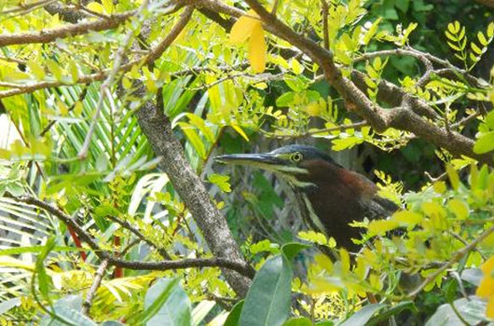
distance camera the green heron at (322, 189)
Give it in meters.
1.579 meters.
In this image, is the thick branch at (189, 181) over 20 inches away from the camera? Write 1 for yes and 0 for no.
1
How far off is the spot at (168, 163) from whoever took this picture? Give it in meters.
1.239 meters.
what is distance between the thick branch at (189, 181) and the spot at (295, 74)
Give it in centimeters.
16.6 centimeters.
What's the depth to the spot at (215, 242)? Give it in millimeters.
1216 millimeters.
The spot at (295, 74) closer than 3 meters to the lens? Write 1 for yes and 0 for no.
1
